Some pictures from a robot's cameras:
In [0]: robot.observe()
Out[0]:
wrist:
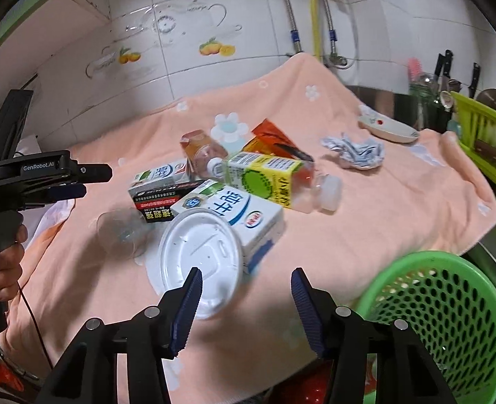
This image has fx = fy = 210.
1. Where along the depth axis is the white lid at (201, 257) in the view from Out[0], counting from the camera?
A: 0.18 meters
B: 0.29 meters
A
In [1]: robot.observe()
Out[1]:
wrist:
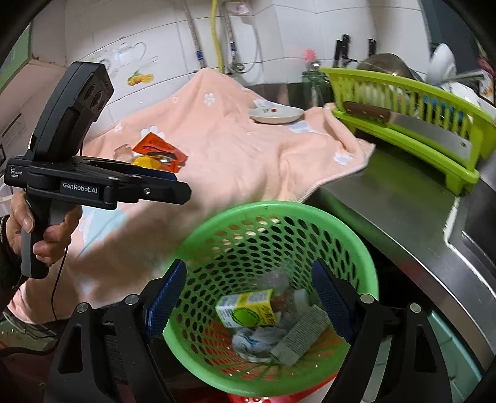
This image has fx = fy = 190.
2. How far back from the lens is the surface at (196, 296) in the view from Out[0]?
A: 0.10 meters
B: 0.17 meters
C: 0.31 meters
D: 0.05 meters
A
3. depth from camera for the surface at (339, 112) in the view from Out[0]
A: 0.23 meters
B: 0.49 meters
B
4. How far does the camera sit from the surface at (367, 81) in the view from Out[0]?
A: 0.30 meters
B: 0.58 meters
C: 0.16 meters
B
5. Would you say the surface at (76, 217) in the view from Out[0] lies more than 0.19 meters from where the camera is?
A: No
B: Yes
B
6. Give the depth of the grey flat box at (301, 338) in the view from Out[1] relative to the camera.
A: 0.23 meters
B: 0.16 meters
A
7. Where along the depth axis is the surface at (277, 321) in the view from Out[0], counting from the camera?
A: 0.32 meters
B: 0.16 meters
B
